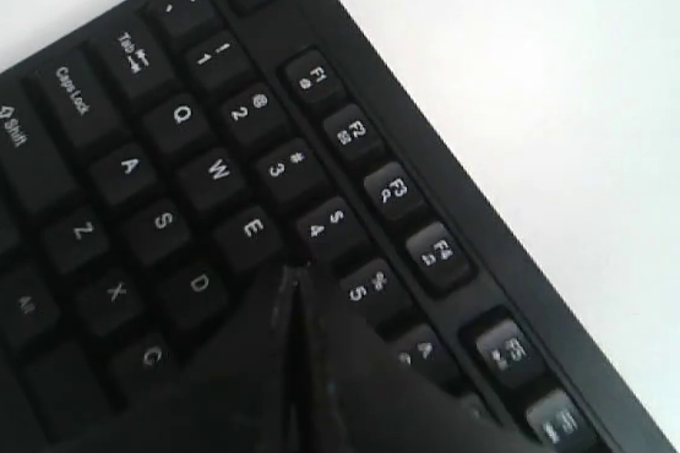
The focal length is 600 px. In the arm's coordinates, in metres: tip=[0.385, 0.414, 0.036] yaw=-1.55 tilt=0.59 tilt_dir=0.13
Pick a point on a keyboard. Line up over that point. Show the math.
Keyboard: at (96, 202)
Where the gripper would land: (298, 335)
Error right in the image ~ -0.054 m
Error up in the image ~ 0.032 m
Image right, in the arm's axes = (cos(yaw), sin(yaw)) = (cos(-1.55), sin(-1.55)) = (0.021, -1.000)
Image up, in the arm's axes = (-sin(yaw), cos(yaw)) = (1.000, 0.021)
Move = error right * image right + error up * image up = -0.054 * (0.021, -1.000) + 0.032 * (1.000, 0.021) = (0.031, 0.055) m
Target = tip + move = (0.385, 0.414) + (0.031, 0.055) = (0.416, 0.469) m
Length of the move = sqrt(0.031**2 + 0.055**2) = 0.063 m
Lined up before moving (within 0.02 m)? 0.063 >= 0.02, so no
